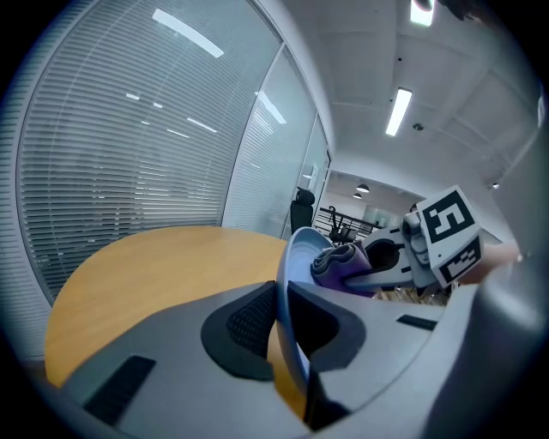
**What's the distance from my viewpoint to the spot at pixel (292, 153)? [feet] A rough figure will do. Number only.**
4

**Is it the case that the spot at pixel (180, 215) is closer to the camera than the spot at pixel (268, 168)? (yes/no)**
Yes

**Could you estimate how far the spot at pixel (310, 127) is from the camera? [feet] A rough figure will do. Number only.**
5

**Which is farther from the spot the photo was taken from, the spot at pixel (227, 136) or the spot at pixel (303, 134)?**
spot at pixel (303, 134)

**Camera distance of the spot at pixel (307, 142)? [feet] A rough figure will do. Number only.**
5

